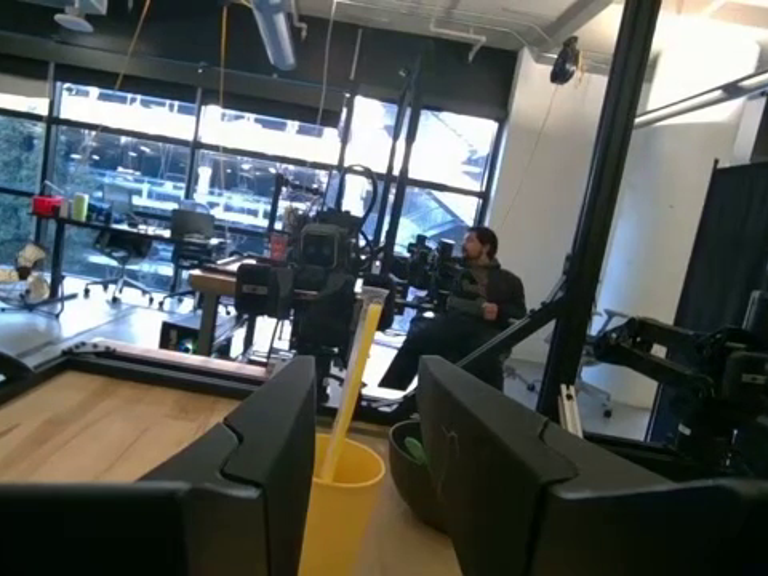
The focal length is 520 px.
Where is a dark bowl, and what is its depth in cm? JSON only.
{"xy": [410, 472], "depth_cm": 49.4}
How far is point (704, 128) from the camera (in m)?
3.529
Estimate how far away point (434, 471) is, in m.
0.096
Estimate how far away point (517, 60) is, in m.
4.401
